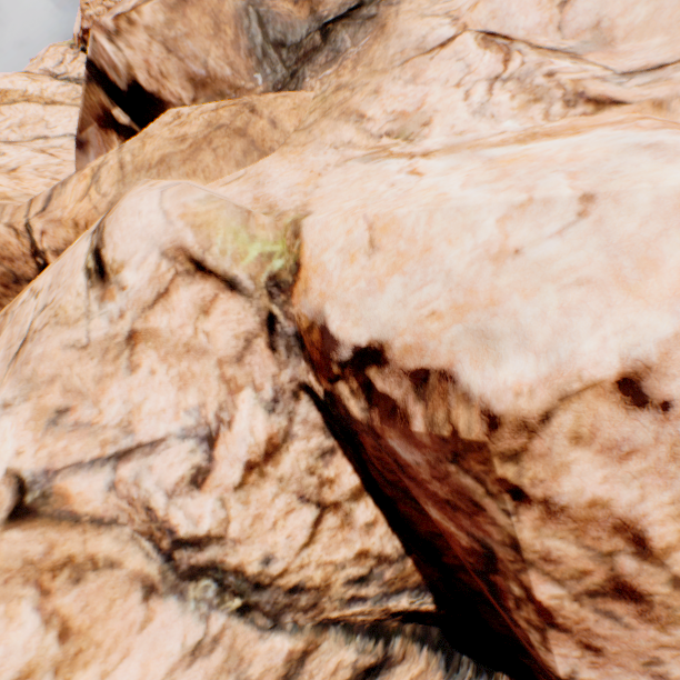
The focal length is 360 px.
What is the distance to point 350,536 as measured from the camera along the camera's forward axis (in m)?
5.73

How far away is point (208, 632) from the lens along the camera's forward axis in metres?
5.25

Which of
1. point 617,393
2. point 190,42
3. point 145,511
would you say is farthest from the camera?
point 190,42

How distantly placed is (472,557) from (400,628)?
3930mm

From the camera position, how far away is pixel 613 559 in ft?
10.5

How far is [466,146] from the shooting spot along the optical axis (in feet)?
16.6

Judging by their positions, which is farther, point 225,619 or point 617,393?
point 225,619

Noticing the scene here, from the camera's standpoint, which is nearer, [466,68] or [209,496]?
[209,496]

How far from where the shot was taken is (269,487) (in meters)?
5.27

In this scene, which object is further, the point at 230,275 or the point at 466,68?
the point at 466,68

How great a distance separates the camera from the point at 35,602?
4.59m

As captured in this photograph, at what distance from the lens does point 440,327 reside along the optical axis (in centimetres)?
380

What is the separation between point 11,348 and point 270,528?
5.60 metres

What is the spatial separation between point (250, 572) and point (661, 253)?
20.6 feet

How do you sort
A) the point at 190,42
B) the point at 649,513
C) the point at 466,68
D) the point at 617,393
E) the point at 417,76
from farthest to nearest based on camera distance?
the point at 190,42, the point at 417,76, the point at 466,68, the point at 649,513, the point at 617,393

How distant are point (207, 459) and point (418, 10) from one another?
935 centimetres

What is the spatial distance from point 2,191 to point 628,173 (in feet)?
46.8

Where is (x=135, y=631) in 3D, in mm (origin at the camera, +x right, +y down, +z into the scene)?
(-2844, 4047, 4921)

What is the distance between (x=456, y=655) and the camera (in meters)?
7.52

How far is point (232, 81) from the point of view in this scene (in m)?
9.11

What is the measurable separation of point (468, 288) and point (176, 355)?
13.9ft

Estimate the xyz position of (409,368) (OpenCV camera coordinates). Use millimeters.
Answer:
(787, 321, 4026)

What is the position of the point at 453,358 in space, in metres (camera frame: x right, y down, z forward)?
(1.18, 0.19, 3.68)
